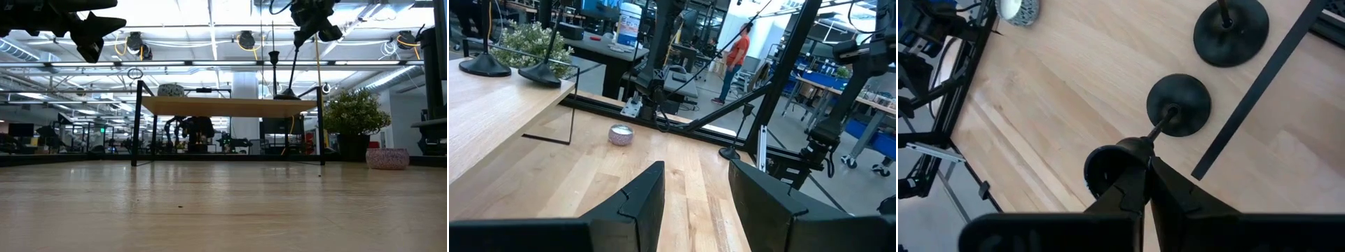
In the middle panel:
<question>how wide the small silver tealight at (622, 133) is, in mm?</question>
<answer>62 mm</answer>
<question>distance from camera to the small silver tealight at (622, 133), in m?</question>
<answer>0.562 m</answer>
